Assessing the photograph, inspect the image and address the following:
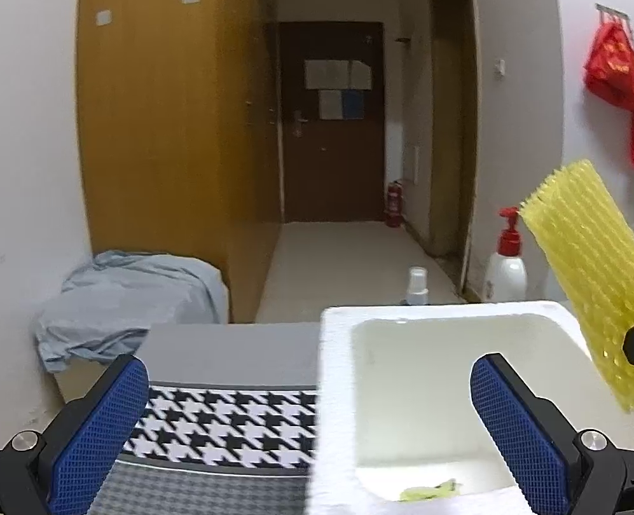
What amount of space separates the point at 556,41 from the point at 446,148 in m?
1.581

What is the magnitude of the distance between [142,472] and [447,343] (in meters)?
0.292

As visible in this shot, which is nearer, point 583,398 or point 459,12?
point 583,398

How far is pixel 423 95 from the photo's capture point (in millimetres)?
2922

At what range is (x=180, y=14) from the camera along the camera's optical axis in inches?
45.29

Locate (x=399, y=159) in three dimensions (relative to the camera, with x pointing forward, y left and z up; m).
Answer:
(3.835, -0.836, 0.985)

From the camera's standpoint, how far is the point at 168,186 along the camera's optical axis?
1368 millimetres

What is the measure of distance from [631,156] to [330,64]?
2.992 m

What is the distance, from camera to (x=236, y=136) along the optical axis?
1651 mm

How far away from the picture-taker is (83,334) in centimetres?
100.0

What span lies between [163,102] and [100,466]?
1.424 meters

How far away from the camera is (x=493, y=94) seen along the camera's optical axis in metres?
1.747

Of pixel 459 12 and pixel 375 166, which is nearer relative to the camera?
pixel 459 12

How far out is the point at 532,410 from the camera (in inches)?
3.16

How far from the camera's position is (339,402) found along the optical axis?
0.177m

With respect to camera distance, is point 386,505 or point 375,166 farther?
point 375,166

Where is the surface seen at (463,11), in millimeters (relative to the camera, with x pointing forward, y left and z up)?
(2040, -959, 1574)

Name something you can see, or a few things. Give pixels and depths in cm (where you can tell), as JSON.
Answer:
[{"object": "grey cloth", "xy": [128, 303], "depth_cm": 114.3}, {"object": "white foam box", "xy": [446, 443], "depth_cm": 28.7}, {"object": "green snack bag", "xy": [429, 493]}]
